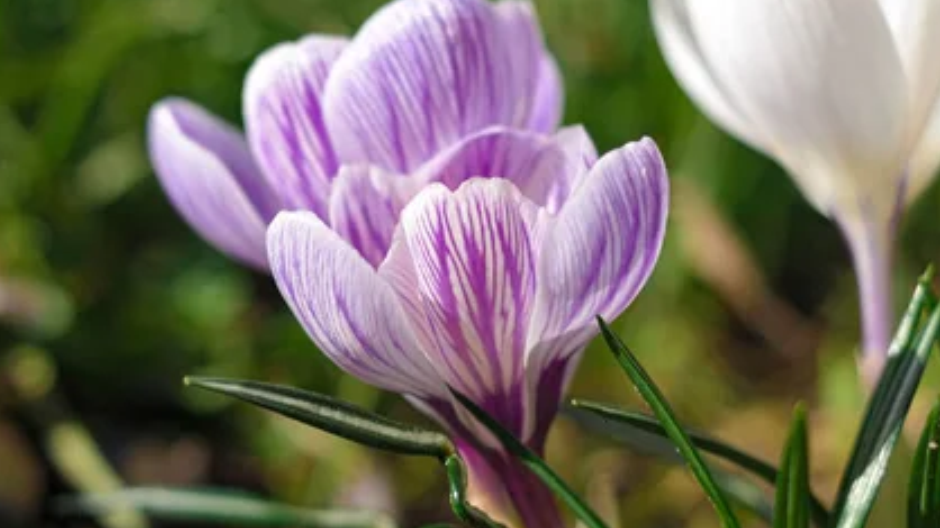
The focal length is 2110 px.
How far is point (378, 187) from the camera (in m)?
0.260
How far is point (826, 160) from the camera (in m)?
0.283
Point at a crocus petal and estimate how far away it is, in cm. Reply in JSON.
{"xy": [592, 266], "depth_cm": 24.9}
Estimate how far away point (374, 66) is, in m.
0.263
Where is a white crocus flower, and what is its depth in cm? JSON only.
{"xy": [857, 59], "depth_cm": 27.1}
